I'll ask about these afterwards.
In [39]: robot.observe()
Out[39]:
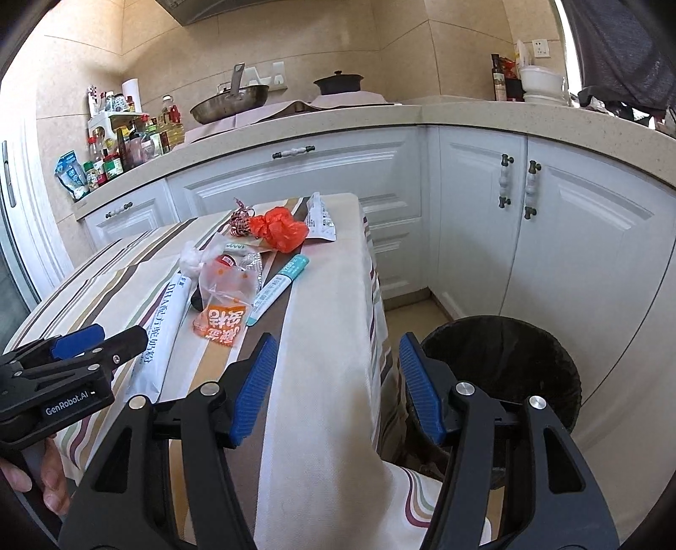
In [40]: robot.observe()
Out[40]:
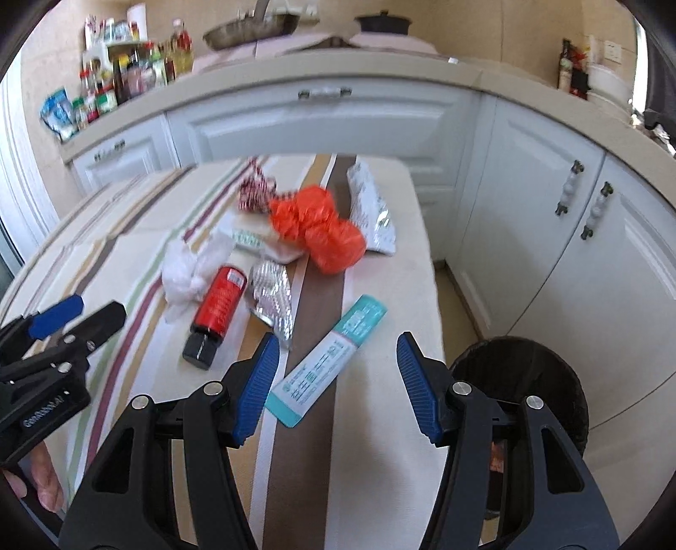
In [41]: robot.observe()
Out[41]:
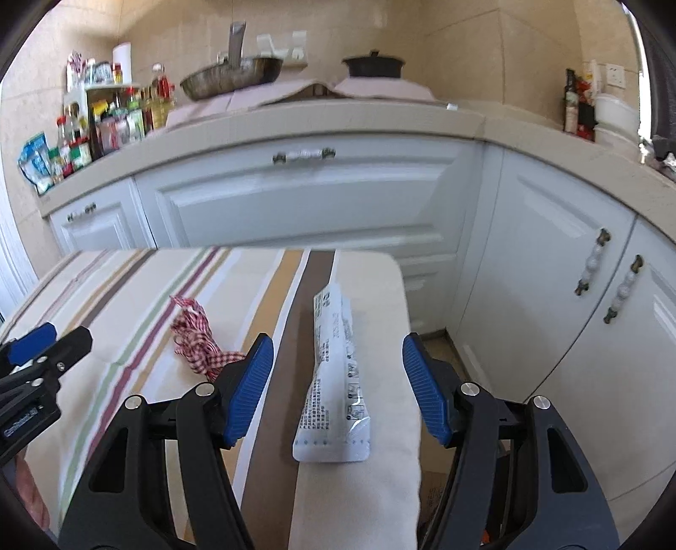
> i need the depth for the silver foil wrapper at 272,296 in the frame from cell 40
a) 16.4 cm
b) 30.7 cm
a
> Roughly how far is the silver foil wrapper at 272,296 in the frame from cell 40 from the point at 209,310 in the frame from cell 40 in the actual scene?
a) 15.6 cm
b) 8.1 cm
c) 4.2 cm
c
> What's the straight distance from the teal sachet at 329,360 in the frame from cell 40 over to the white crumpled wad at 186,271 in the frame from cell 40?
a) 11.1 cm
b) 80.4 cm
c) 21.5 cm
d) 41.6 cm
a
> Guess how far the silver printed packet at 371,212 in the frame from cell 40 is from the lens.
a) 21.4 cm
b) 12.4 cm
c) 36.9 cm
a
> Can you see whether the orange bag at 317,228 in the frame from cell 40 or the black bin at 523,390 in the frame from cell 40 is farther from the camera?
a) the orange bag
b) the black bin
b
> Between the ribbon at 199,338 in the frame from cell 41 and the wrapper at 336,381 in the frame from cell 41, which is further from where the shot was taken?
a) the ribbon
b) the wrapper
a
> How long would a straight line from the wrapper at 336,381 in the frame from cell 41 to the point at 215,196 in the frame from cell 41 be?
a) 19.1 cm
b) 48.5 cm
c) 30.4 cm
b
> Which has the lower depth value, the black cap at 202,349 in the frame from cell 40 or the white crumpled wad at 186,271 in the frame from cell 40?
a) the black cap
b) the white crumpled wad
a
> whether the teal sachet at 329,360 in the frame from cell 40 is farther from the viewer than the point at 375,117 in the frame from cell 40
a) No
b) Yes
a
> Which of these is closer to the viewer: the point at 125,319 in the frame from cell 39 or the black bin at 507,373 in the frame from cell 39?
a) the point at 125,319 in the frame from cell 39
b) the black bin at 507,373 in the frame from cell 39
a
